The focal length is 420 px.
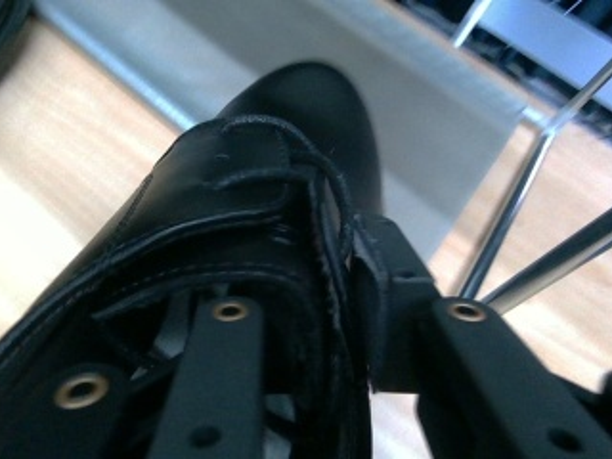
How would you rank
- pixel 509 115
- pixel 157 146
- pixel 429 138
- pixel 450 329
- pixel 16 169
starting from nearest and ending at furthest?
pixel 450 329 → pixel 16 169 → pixel 157 146 → pixel 429 138 → pixel 509 115

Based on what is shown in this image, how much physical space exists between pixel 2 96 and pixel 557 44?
176.0cm

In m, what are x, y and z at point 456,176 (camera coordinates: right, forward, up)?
(0.105, 0.300, 0.037)

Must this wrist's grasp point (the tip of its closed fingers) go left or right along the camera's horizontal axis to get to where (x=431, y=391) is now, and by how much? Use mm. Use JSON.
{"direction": "right", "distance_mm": 19}

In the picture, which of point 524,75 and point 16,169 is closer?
point 16,169

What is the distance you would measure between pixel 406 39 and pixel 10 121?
33.8 cm

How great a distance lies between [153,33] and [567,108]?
13.61 inches

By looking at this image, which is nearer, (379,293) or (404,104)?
(379,293)

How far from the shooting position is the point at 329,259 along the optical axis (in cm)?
9.2

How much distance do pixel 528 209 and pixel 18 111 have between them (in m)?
0.33

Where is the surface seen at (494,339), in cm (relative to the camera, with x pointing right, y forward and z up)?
(2.9, 6.5, -1.7)

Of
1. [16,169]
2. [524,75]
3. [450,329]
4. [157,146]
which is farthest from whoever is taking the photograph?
[524,75]

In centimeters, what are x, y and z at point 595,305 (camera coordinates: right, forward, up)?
(18.3, 27.3, -4.8)

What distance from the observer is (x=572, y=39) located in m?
1.47

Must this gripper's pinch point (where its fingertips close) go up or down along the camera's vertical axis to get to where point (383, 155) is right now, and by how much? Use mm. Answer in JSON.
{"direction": "up", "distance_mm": 57}

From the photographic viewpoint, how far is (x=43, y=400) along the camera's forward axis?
53 mm

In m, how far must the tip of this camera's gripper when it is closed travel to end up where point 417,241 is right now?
0.15

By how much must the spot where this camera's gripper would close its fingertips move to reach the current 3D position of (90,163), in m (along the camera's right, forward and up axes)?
(-0.113, 0.094, 0.040)

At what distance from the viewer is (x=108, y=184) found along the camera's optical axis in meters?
0.20

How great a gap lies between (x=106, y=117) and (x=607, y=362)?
0.32 m

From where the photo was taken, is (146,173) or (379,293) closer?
(379,293)

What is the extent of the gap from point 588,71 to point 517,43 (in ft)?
0.84

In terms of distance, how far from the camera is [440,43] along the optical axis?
0.42 meters

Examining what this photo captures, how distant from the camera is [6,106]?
0.21m

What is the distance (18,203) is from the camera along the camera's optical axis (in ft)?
0.59

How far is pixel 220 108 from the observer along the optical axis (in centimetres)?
26.0

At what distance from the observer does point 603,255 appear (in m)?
0.31
